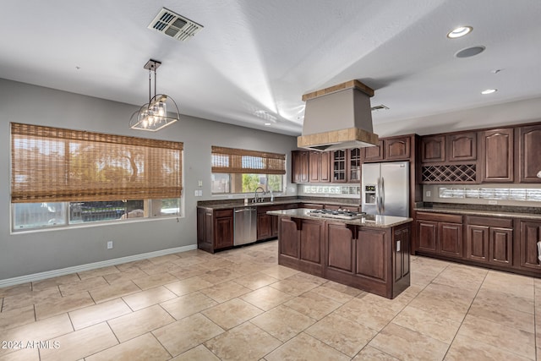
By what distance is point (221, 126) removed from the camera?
602 cm

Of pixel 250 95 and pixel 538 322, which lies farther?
pixel 250 95

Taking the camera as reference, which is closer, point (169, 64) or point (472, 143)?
point (169, 64)

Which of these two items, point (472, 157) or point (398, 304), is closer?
point (398, 304)

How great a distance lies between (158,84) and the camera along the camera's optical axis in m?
3.74

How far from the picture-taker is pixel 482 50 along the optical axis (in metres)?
2.75

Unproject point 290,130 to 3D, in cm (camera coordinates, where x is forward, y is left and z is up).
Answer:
(694, -52, 130)

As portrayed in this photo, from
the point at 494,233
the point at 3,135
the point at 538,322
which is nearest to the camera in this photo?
the point at 538,322

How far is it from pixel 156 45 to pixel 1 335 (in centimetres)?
312

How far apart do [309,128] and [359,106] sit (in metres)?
0.75

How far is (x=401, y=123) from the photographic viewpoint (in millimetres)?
5836

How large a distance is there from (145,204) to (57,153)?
1580 millimetres

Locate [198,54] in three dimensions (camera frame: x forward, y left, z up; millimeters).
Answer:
(2854, 777, 1354)

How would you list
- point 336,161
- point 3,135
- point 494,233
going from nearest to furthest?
1. point 3,135
2. point 494,233
3. point 336,161

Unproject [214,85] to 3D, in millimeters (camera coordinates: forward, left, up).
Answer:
(3756, 796, 1340)

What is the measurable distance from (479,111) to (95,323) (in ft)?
21.6

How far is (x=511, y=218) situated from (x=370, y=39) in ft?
12.2

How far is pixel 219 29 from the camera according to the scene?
237cm

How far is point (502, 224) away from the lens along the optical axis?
4180 mm

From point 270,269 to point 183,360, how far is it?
2293 mm

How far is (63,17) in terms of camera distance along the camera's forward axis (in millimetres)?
2236

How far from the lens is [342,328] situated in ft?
8.56

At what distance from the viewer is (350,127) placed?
3.46 metres
